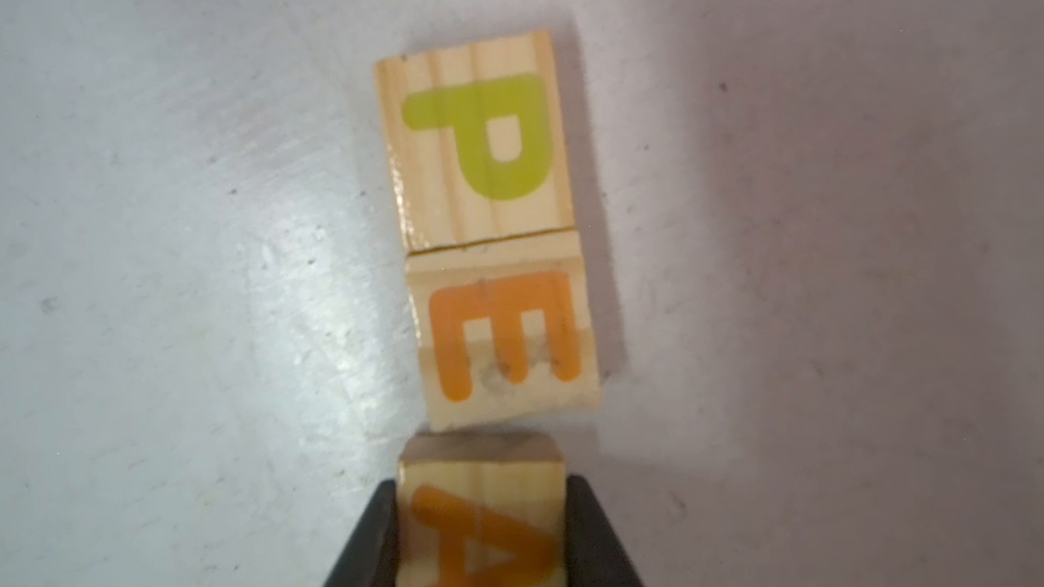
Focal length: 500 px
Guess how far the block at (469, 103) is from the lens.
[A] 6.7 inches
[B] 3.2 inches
B
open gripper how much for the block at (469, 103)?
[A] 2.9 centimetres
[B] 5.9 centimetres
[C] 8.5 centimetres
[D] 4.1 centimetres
A
